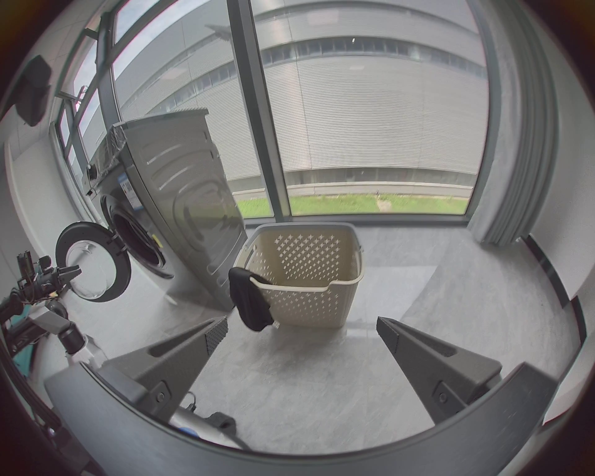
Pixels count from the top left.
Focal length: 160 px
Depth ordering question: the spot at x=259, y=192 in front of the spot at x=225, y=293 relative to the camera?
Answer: no
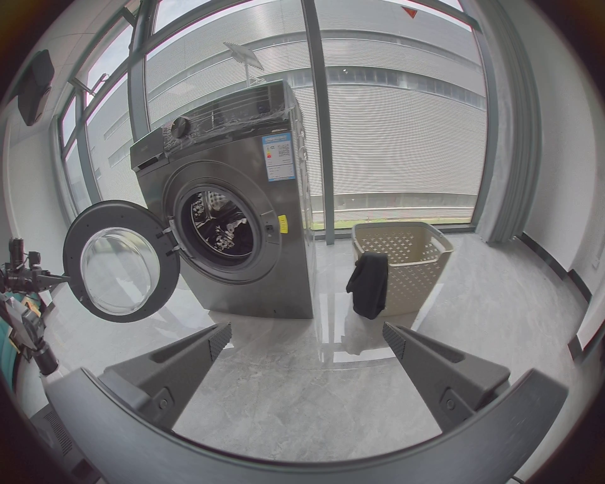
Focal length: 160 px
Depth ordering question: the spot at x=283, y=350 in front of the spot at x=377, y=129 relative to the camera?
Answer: yes
